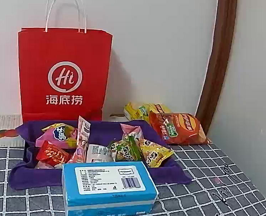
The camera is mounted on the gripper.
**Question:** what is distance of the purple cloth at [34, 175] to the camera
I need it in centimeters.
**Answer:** 35.6 cm

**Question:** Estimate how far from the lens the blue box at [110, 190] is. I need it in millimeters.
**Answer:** 330 mm

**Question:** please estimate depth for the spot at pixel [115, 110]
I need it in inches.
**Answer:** 30.3 in

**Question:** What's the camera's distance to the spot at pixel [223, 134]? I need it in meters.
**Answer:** 0.843 m

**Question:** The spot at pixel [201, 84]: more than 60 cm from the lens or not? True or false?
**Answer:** true

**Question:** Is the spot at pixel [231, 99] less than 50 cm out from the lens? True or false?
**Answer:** false

